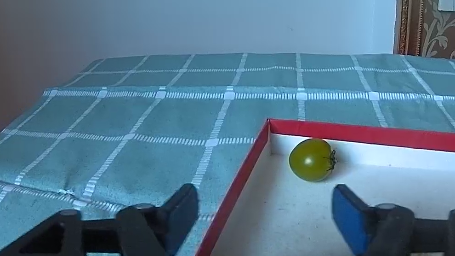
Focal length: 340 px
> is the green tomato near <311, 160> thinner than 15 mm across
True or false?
false
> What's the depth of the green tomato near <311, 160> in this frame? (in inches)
10.1 in
